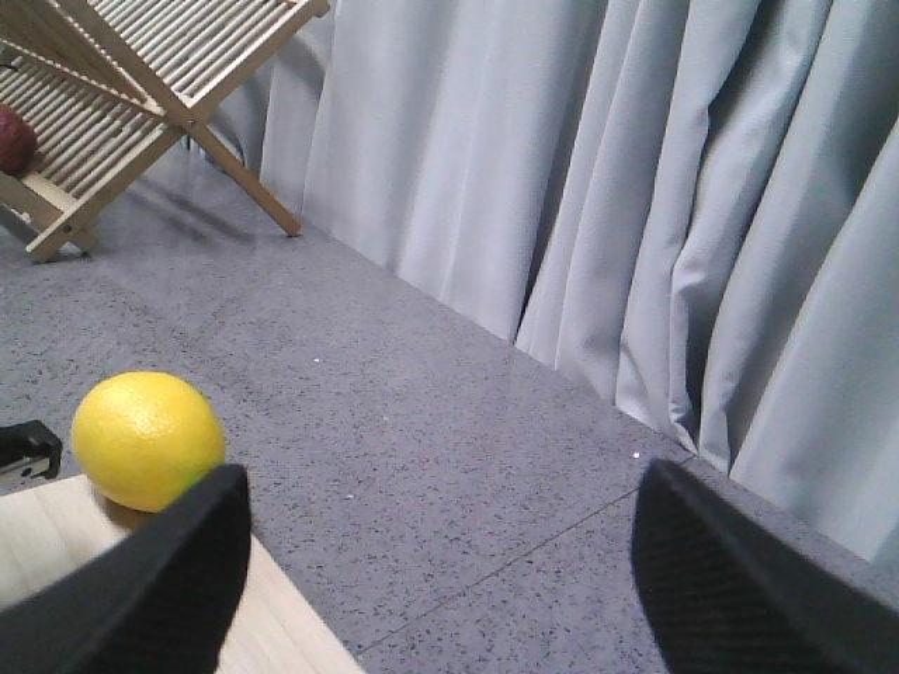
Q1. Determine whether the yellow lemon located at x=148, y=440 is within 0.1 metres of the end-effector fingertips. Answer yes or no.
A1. No

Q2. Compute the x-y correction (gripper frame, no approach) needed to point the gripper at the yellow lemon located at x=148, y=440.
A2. Left 0.142 metres and down 0.096 metres

